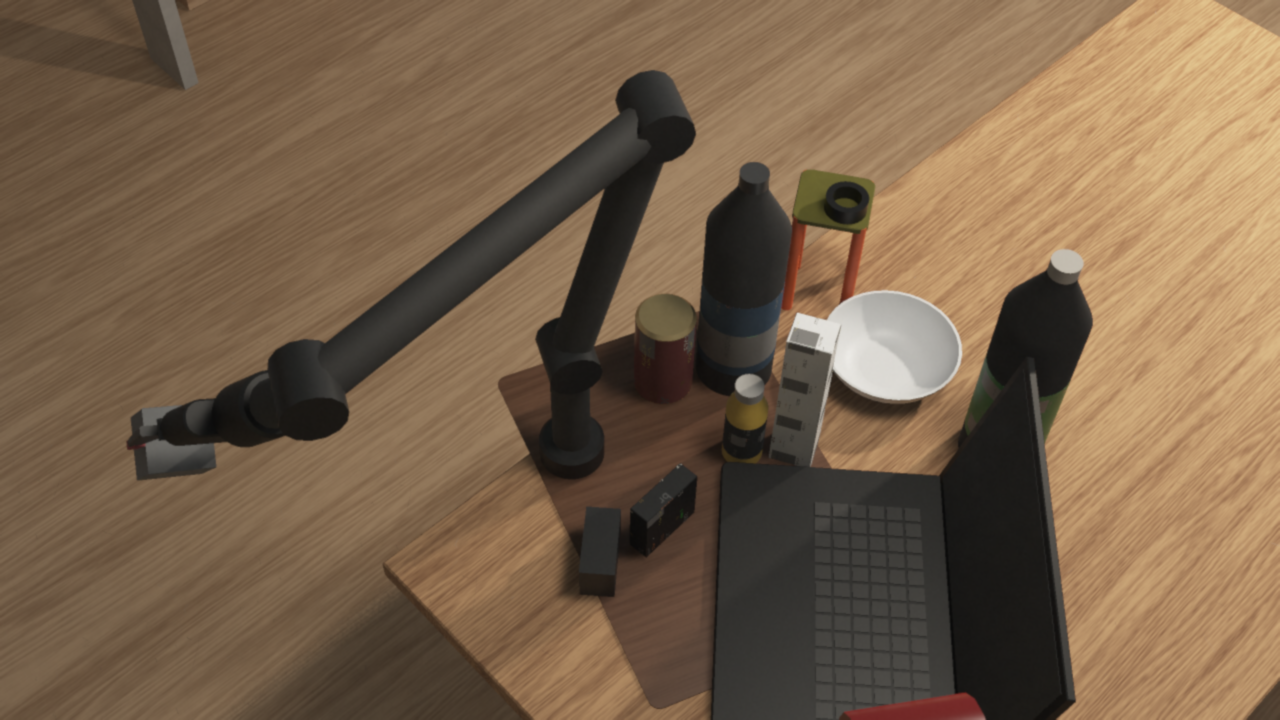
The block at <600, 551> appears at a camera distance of 1.48 metres.
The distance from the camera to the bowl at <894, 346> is 1.71 metres.
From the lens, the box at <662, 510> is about 1.49 metres away.
